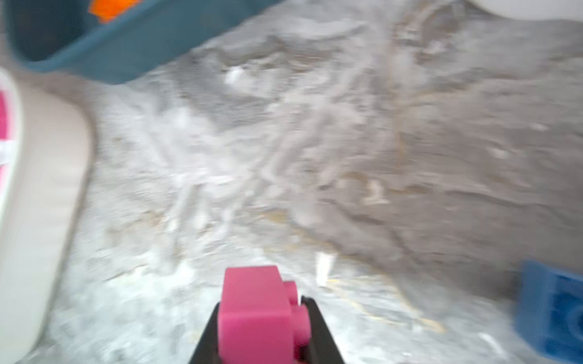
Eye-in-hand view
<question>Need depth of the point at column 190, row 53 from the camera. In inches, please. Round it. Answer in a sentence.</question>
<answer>From the lens, the point at column 190, row 53 is about 8 in away.</answer>
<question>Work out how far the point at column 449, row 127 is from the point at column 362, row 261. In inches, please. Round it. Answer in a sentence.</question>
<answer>The direct distance between the point at column 449, row 127 and the point at column 362, row 261 works out to 3 in.</answer>
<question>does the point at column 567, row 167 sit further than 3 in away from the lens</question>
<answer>yep</answer>
